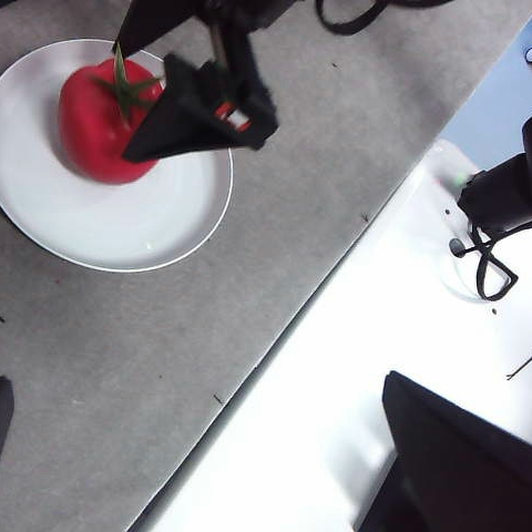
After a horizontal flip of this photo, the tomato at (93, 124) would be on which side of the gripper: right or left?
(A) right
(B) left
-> A
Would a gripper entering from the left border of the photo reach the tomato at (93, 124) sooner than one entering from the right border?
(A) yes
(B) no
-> A
